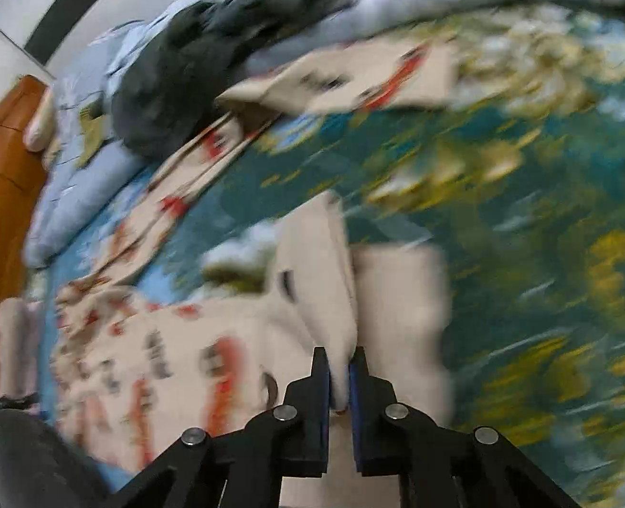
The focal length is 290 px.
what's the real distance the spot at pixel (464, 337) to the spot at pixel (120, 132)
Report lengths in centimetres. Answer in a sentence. From the spot at pixel (464, 337) to the spot at pixel (120, 132) it is 45.6cm.
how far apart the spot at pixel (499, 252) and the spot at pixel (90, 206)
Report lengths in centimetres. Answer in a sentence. The vector from the spot at pixel (499, 252) to the spot at pixel (90, 206) has a length of 61.1cm.
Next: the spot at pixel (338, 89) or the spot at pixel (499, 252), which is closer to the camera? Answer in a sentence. Of the spot at pixel (338, 89) and the spot at pixel (499, 252), the camera is closer to the spot at pixel (499, 252).
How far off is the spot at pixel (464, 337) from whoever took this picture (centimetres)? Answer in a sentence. The camera sees the spot at pixel (464, 337) at a depth of 12.9cm.
